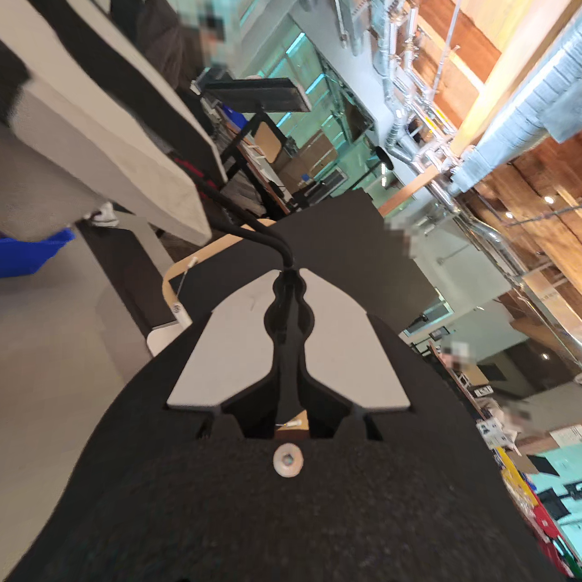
**Question:** Point (250, 166): how much farther than point (316, 292)? I need it in mm.
**Answer:** 2173

**Question:** Tell me whether point (423, 121) is closer to the camera than point (57, 270). (yes/no)
**Answer:** no

**Question:** What's the z-distance of point (106, 87) from the camera? I need it in mm.
**Answer:** 106

**Question:** Identify whichever of point (223, 290) and point (333, 243) lies farther from the camera.
**Answer:** point (333, 243)

